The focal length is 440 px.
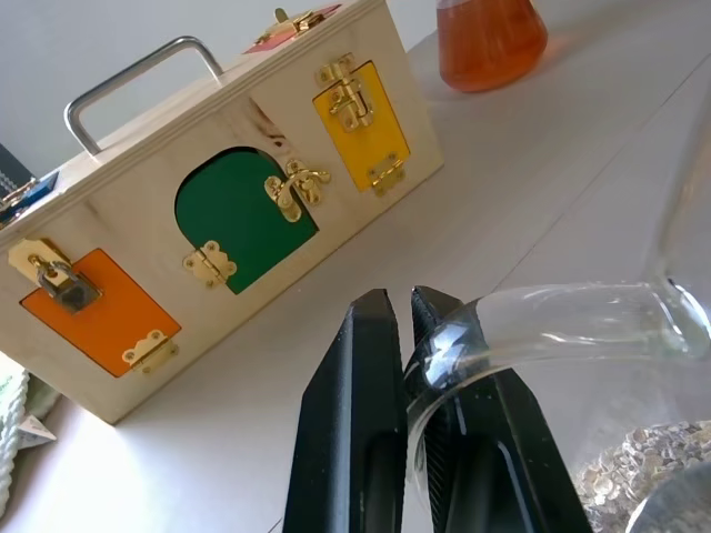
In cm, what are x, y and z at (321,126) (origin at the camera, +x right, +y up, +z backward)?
(-2.1, 8.7, -26.8)

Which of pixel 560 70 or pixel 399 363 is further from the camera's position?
pixel 560 70

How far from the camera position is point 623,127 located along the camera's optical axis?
273mm

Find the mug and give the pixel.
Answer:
(554,322)

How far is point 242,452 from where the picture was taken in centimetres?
21.2

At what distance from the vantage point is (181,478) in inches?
8.50

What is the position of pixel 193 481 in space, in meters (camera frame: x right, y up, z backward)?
(-0.078, -0.103, -0.211)

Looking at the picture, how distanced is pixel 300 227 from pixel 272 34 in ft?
0.438

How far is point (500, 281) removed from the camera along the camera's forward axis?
22.2cm

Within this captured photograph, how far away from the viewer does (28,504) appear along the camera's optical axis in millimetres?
248

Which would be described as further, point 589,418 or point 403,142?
point 403,142

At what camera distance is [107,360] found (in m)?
0.252

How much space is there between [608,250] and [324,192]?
0.164m

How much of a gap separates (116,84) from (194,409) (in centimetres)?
19.2

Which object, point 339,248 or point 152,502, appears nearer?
point 152,502

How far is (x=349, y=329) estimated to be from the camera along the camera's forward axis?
0.248 feet

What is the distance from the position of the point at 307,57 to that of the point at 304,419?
0.765 ft

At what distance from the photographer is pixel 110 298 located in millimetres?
242
